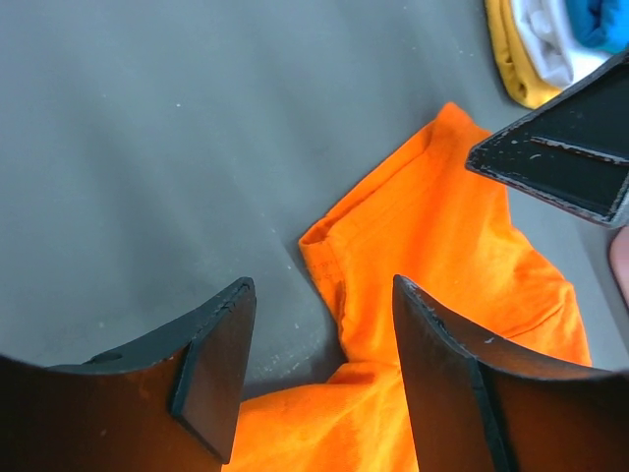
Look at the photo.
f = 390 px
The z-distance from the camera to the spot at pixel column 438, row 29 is 27.0 centimetres.
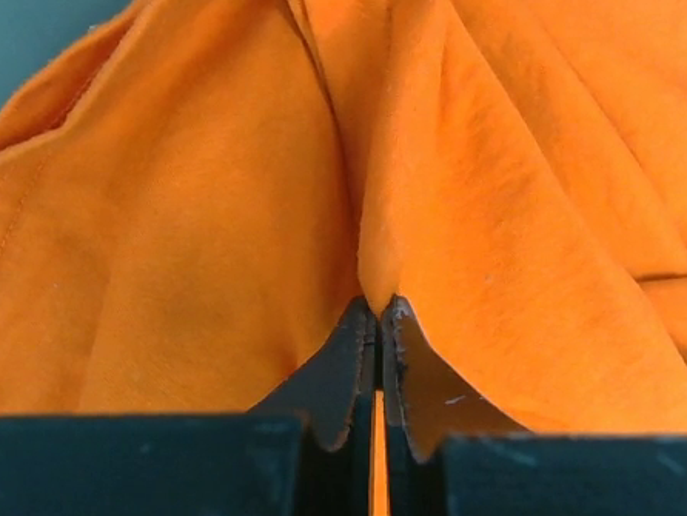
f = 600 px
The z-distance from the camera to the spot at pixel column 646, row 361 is 17.7 centimetres.
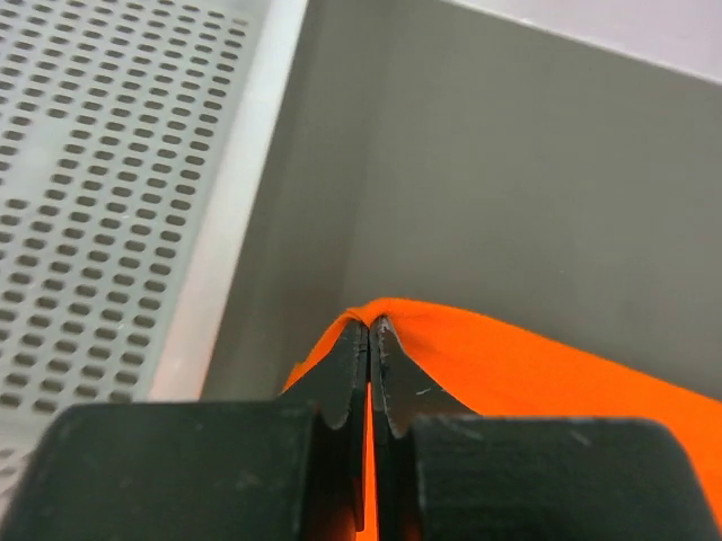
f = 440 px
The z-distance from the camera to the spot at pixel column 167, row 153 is 25.3 centimetres.
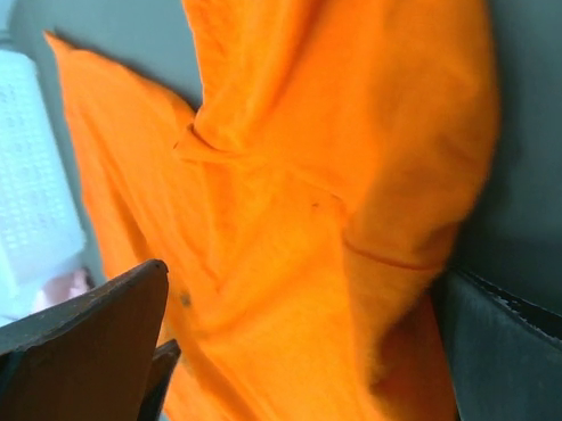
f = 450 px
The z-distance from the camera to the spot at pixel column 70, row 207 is 65.5 centimetres.
